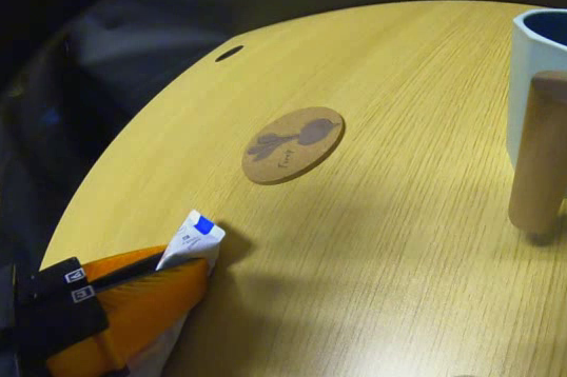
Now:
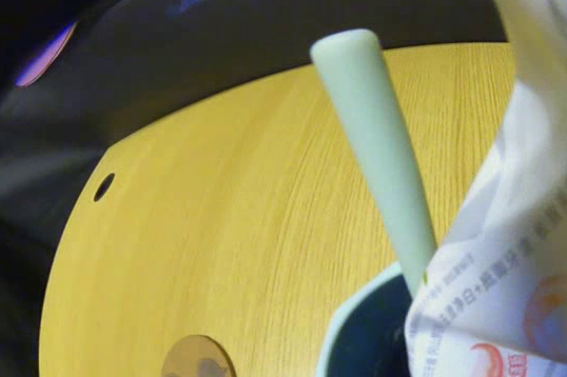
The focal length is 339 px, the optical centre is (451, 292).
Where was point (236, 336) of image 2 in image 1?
[357, 109]
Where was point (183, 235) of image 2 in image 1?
[325, 59]
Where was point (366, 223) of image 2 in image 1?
[503, 65]
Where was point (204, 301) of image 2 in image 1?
[335, 90]
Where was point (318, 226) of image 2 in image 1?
[462, 61]
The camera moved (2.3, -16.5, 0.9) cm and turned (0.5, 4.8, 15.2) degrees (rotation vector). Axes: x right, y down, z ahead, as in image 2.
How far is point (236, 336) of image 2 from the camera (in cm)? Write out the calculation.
Same point in image 1: (357, 109)
Lens distortion: too large to triangulate
Depth by eye ~ 19.8 cm
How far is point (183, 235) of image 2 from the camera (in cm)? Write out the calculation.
Same point in image 1: (325, 59)
Lens distortion: too large to triangulate
Depth by eye ~ 22.8 cm
